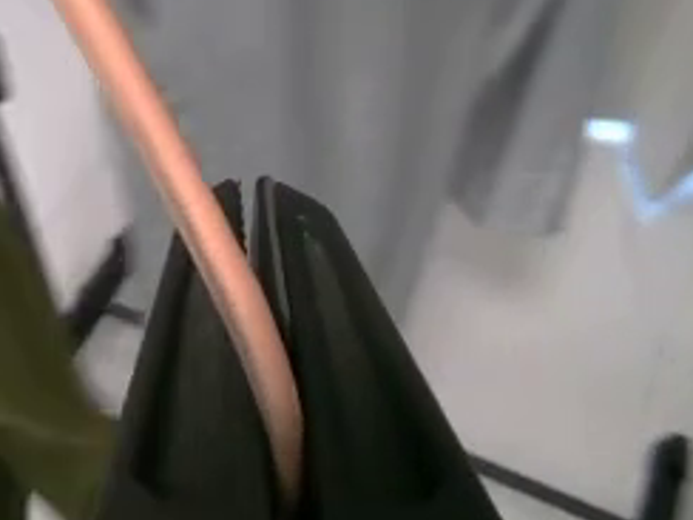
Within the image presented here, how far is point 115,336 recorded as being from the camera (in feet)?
3.959

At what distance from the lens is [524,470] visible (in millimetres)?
1153

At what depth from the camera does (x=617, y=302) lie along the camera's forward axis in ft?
4.275

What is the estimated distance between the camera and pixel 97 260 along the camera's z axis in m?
1.248

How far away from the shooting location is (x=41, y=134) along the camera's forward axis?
4.590 ft

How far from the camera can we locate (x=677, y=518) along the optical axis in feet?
3.675

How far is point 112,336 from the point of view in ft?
3.959

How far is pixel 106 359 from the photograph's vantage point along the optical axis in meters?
1.184
